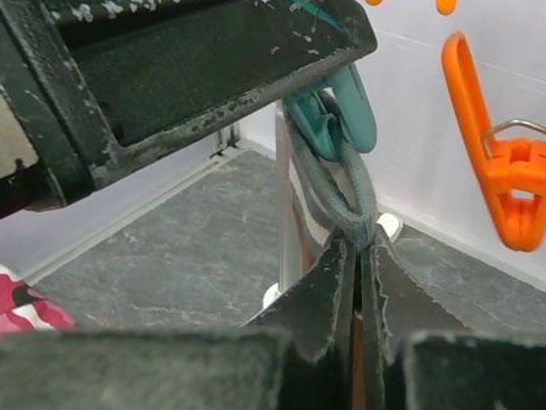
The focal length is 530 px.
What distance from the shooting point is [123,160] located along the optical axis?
0.266 feet

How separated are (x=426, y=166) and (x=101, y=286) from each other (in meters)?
0.410

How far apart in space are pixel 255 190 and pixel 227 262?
0.451 ft

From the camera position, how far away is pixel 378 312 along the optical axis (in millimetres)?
85

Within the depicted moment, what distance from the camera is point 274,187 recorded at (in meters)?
0.765

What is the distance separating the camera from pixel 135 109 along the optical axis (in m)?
0.091

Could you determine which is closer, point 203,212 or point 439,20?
point 439,20

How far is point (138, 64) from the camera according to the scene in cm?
9.4

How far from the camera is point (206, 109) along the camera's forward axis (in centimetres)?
9.8

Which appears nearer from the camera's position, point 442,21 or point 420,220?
point 442,21

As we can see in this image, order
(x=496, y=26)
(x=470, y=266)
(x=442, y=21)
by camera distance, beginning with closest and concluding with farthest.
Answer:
1. (x=496, y=26)
2. (x=442, y=21)
3. (x=470, y=266)

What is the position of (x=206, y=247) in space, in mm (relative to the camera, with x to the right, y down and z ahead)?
(-78, 51, 680)

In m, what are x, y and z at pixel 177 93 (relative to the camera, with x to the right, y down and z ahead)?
(-0.016, -0.020, 0.097)

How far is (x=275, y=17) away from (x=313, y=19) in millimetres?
11

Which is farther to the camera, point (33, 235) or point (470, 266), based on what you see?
point (33, 235)

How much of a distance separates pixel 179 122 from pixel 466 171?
1.919 feet

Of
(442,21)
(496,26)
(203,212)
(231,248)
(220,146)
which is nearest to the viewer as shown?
(496,26)

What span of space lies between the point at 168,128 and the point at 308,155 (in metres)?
0.060

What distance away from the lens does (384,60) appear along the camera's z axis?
62.4 centimetres

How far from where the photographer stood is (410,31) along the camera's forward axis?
1.910ft

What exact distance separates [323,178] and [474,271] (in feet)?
1.771

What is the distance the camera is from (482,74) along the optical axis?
546 mm

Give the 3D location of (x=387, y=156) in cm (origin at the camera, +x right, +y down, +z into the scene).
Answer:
(15.3, -6.5, 69.5)
